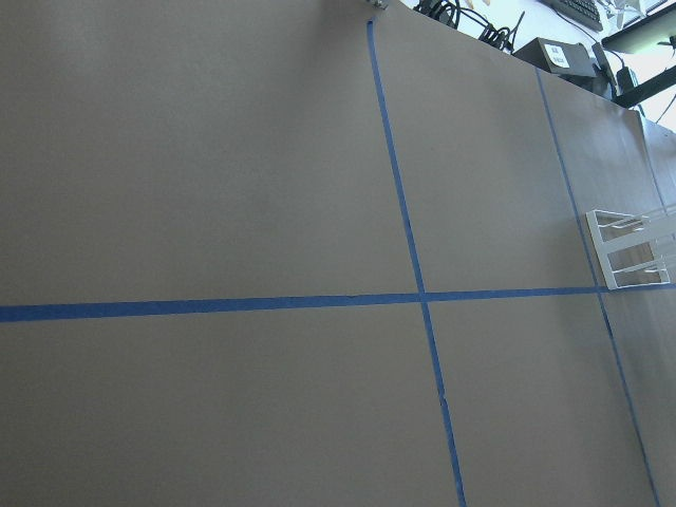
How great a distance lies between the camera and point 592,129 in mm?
927

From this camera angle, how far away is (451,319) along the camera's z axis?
0.54 meters

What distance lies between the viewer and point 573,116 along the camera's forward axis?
0.89 meters

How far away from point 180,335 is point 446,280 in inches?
12.03

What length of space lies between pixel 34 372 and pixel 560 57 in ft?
3.59

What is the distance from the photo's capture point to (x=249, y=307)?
0.40 metres

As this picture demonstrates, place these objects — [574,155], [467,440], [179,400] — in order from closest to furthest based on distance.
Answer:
[179,400], [467,440], [574,155]

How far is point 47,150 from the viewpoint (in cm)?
33.7

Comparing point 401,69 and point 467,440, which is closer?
point 467,440

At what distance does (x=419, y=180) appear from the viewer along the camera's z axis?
1.879 ft

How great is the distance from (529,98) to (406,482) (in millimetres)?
640

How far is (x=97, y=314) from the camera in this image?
327 millimetres

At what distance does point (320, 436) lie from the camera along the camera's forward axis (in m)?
0.40

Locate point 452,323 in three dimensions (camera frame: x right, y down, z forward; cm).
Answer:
(12.4, 7.3, 53.5)

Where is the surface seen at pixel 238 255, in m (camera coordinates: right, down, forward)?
(-0.082, -0.001, 0.403)

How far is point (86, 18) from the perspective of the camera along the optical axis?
0.38 meters

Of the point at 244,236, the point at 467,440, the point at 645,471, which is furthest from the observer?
the point at 645,471

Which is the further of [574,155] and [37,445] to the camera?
[574,155]

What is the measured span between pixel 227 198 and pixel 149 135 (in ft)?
0.25

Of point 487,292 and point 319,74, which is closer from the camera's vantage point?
point 319,74

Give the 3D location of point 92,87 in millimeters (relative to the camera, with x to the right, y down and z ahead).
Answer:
(-185, -128, 369)

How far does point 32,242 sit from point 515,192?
0.59 meters

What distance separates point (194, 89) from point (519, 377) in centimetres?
46.6
